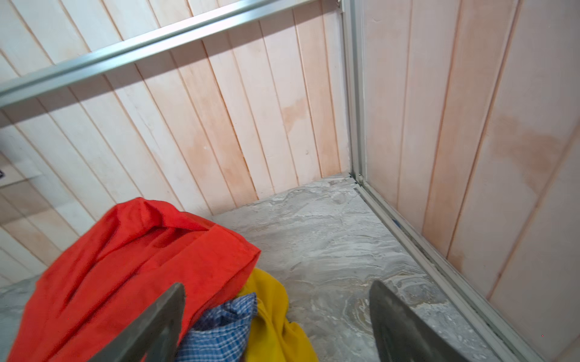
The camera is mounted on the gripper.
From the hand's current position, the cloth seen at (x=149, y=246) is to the left.
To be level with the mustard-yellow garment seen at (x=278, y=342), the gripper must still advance 5 cm.
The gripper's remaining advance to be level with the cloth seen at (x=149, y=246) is 13 cm.
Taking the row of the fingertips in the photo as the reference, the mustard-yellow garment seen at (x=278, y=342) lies below it.
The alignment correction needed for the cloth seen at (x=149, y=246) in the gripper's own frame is 16 cm to the left and 10 cm down.
